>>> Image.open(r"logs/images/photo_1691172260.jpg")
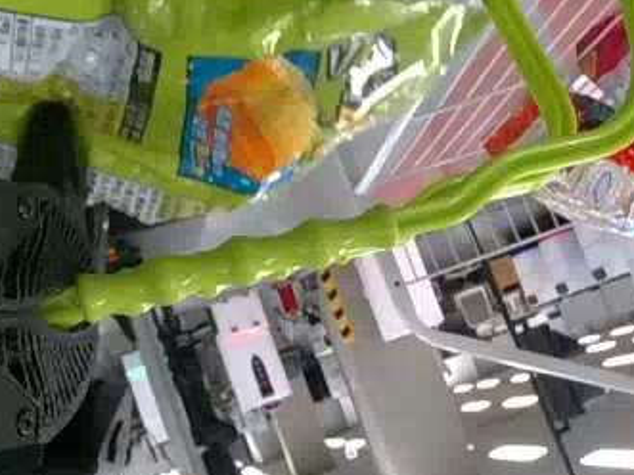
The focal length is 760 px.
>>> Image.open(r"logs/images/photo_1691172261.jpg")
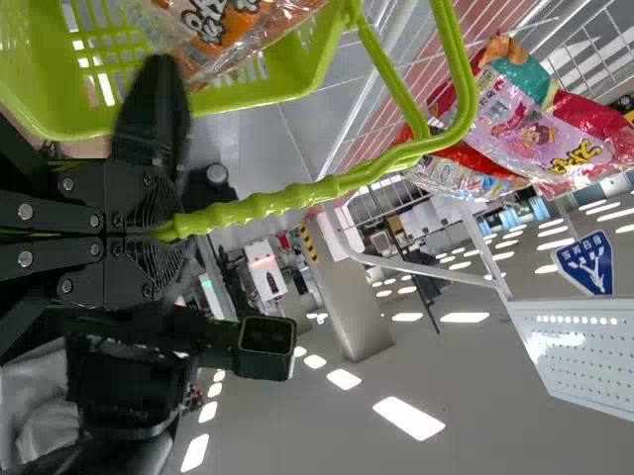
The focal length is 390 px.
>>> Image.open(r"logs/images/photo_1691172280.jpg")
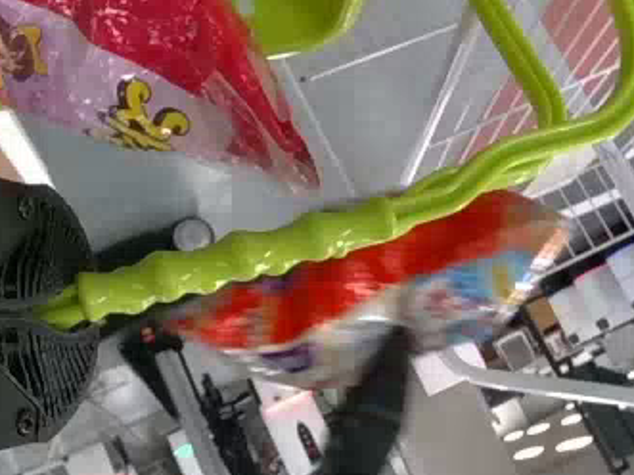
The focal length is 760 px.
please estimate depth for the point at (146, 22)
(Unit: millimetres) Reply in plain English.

Somewhere near 223 mm.

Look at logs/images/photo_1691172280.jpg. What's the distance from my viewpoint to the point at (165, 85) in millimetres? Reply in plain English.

Maybe 227 mm.

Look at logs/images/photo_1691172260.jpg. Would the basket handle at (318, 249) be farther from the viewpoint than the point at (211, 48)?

No

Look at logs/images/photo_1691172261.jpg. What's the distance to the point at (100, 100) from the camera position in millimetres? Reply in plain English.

I'd say 320 mm.

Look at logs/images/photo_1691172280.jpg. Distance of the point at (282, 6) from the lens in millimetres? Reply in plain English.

Roughly 400 mm.

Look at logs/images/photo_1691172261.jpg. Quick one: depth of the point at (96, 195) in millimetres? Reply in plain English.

Its depth is about 129 mm.

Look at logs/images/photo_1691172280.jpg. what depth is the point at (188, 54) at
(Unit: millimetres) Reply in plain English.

I'd estimate 226 mm.

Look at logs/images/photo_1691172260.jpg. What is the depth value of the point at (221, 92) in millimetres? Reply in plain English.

Roughly 227 mm from the viewpoint.

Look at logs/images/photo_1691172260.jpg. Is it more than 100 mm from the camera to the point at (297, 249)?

Yes

